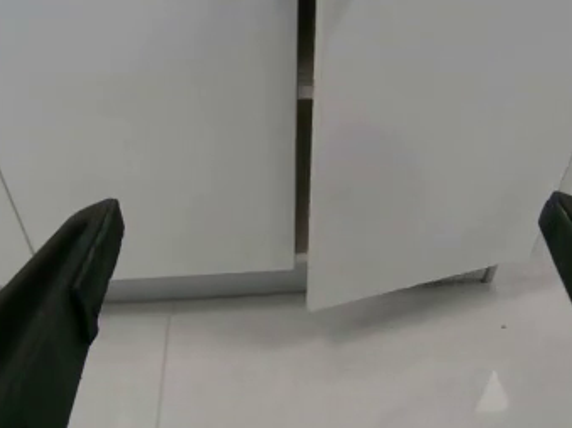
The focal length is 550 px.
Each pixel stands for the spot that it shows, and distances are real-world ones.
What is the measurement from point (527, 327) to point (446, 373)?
0.178 m

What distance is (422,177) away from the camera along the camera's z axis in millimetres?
769

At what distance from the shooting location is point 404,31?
2.123 feet

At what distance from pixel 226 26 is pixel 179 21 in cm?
5.2

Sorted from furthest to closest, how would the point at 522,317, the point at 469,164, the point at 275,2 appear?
1. the point at 522,317
2. the point at 469,164
3. the point at 275,2

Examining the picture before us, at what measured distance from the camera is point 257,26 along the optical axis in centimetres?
64.4

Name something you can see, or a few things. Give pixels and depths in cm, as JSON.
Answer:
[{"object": "half-open door", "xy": [466, 107], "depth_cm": 71.0}]

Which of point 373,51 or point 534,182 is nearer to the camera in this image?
point 373,51

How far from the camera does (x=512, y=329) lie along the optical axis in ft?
2.945

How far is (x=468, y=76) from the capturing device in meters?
0.686

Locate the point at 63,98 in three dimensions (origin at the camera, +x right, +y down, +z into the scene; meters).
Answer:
(-0.263, -0.136, 0.671)

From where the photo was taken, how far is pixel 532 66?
686 mm

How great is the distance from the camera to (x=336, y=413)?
0.785 m

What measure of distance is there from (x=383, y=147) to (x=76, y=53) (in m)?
0.391

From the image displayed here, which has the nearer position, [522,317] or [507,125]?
[507,125]

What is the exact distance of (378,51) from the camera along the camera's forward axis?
2.164ft

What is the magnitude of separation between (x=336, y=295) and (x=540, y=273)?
392mm

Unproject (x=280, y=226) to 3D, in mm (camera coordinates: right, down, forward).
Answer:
(-6, 19, 818)
